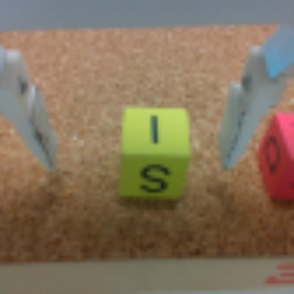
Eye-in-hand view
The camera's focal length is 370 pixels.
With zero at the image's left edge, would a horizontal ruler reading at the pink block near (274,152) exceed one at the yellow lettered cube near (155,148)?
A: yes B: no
A
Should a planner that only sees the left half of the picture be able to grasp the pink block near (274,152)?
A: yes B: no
B
